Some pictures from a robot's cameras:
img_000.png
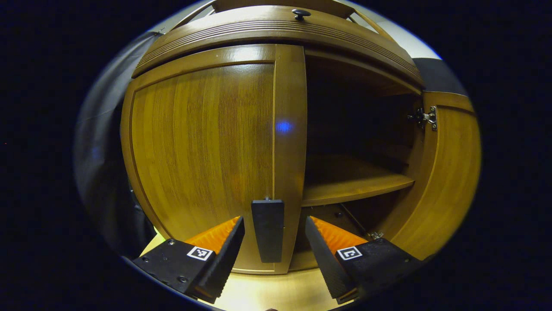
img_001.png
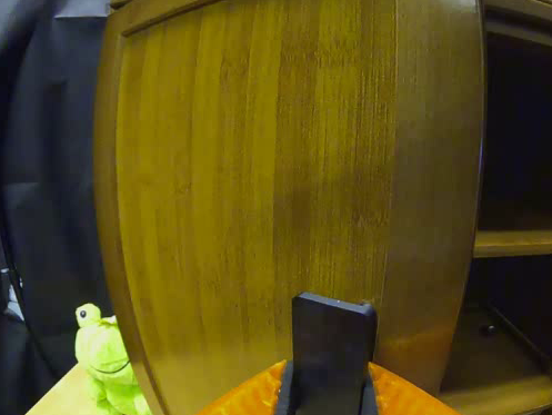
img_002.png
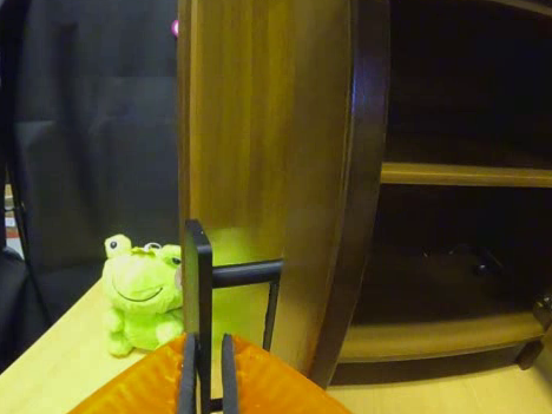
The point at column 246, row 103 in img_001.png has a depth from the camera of 6.6 inches.
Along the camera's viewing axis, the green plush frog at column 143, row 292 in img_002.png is 19.9 inches out.
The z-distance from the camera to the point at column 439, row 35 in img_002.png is 21.8 inches.
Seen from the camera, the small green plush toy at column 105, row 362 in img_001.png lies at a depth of 16.1 inches.
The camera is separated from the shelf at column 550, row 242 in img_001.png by 10.0 inches.
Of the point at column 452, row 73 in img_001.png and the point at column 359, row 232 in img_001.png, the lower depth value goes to the point at column 452, row 73 in img_001.png.
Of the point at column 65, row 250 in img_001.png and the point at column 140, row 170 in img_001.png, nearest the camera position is the point at column 140, row 170 in img_001.png.
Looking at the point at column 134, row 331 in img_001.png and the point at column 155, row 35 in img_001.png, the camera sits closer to the point at column 155, row 35 in img_001.png.
